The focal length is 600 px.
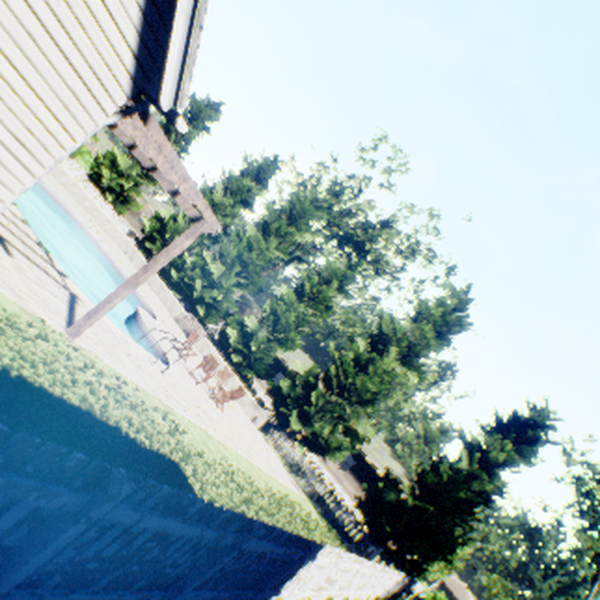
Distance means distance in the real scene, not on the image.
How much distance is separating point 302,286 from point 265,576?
96.8ft

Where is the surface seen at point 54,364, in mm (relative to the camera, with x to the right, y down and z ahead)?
(-3196, 847, 7308)

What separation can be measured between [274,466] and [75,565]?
22.1 meters

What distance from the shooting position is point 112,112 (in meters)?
7.07

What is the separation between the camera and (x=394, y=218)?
162 feet

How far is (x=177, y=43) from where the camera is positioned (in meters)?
6.59

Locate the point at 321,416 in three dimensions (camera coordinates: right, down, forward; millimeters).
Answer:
(950, 6442, 33436)

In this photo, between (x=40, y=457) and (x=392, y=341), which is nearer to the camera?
(x=40, y=457)

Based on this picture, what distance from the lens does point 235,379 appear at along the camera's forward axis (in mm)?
32148

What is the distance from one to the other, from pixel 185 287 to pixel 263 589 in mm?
30136

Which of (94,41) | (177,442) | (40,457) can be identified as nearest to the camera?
(40,457)

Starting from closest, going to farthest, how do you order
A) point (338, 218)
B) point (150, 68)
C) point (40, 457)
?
point (40, 457)
point (150, 68)
point (338, 218)

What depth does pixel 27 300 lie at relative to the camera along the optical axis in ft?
28.7

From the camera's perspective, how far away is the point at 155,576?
15.3ft

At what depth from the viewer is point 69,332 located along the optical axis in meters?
9.52

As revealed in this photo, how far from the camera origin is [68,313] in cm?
1065

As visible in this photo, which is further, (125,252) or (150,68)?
(125,252)

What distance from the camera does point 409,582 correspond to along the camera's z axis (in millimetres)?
28859

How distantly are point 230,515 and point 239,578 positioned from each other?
237 centimetres

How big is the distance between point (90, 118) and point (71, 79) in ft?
1.88

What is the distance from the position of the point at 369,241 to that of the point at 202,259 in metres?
17.2

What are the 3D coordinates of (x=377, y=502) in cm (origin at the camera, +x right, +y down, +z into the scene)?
(365, 1026, 3124)

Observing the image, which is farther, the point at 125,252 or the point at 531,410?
the point at 125,252
